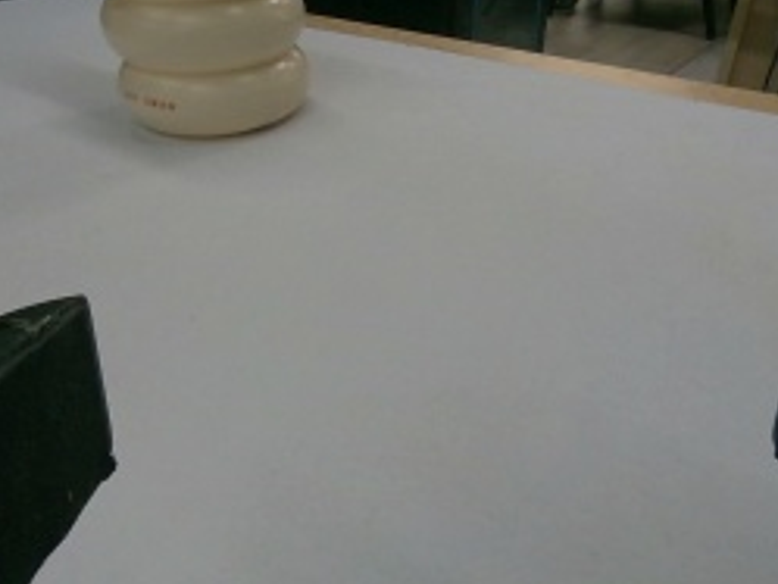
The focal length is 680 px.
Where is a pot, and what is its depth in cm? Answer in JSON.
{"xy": [207, 51], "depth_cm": 32.3}
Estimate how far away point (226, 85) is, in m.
0.336
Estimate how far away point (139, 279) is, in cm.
25.0
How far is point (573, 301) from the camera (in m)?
0.234
